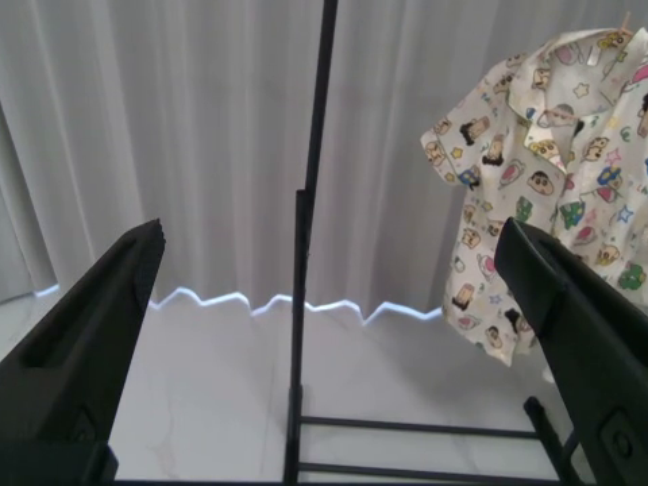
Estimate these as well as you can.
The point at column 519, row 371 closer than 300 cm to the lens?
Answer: Yes.
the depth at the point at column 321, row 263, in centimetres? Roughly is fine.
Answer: Roughly 152 cm.
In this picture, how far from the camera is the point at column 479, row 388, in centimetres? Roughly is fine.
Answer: Roughly 135 cm.
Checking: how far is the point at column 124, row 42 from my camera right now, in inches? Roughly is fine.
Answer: Roughly 43 in.
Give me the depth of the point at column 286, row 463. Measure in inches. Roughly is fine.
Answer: Roughly 41 in.
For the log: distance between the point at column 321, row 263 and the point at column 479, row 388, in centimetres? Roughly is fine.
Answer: Roughly 63 cm.
